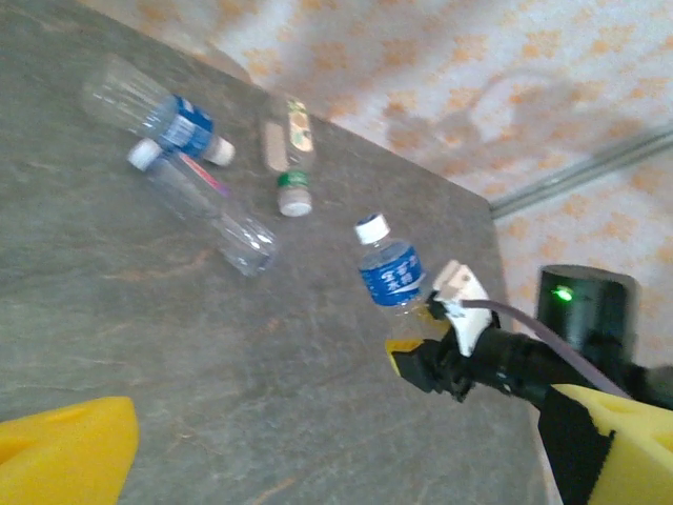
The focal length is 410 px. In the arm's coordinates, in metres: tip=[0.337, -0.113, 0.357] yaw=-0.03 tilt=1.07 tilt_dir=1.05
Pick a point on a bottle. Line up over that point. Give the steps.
Bottle: at (202, 202)
Spot straight below the gripper: (63, 432)
Error right in the picture ≈ 0.065 m
Error up in the picture ≈ 0.218 m
Picture right, in the arm's axes = (cos(yaw), sin(yaw)) = (cos(-0.03), sin(-0.03)) = (1.000, -0.030)
Picture up, in the arm's axes = (-sin(yaw), cos(yaw)) = (0.030, 1.000)
Move = error right × picture right + error up × picture up = 0.065 × (1.000, -0.030) + 0.218 × (0.030, 1.000) = (0.072, 0.216) m
Target = tip + move = (0.337, -0.113) + (0.072, 0.216) = (0.409, 0.103) m
Length of the move = √(0.072² + 0.216²) = 0.228 m
Lined up before moving (within 0.02 m)? 0.228 ≥ 0.02, so no
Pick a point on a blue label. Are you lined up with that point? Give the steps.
Blue label: at (187, 136)
Spot straight below the gripper: (63, 432)
Error right in the picture ≈ 0.037 m
Error up in the picture ≈ 0.285 m
Picture right, in the arm's axes = (cos(yaw), sin(yaw)) = (cos(-0.03), sin(-0.03)) = (1.000, -0.030)
Picture up, in the arm's axes = (-sin(yaw), cos(yaw)) = (0.030, 1.000)
Move = error right × picture right + error up × picture up = 0.037 × (1.000, -0.030) + 0.285 × (0.030, 1.000) = (0.046, 0.284) m
Target = tip + move = (0.337, -0.113) + (0.046, 0.284) = (0.383, 0.171) m
Length of the move = √(0.046² + 0.284²) = 0.288 m
Lined up (within 0.02 m)? 0.288 ≥ 0.02, so no
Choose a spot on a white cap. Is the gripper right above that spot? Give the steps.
White cap: at (145, 152)
Spot straight below the gripper: (63, 432)
Error right in the picture ≈ 0.004 m
Error up in the picture ≈ 0.257 m
Picture right, in the arm's axes = (cos(yaw), sin(yaw)) = (cos(-0.03), sin(-0.03)) = (1.000, -0.030)
Picture up, in the arm's axes = (-sin(yaw), cos(yaw)) = (0.030, 1.000)
Move = error right × picture right + error up × picture up = 0.004 × (1.000, -0.030) + 0.257 × (0.030, 1.000) = (0.012, 0.257) m
Target = tip + move = (0.337, -0.113) + (0.012, 0.257) = (0.349, 0.144) m
Length of the move = √(0.012² + 0.257²) = 0.257 m
Lined up (within 0.02 m)? 0.257 ≥ 0.02, so no
